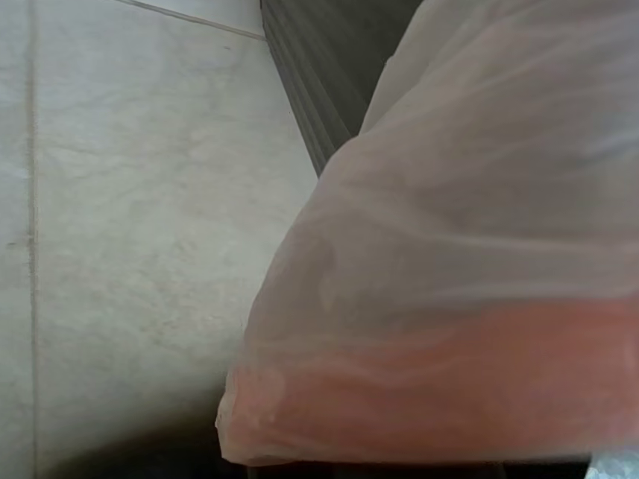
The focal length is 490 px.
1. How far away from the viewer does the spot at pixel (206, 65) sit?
Around 31.2 cm.
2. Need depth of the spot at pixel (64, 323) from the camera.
The camera is 41.0 cm from the spot at pixel (64, 323).
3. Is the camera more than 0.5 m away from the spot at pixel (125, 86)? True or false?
false
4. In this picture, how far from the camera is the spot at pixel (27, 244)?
Somewhere near 35.9 cm.
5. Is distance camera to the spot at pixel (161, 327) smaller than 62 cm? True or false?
true
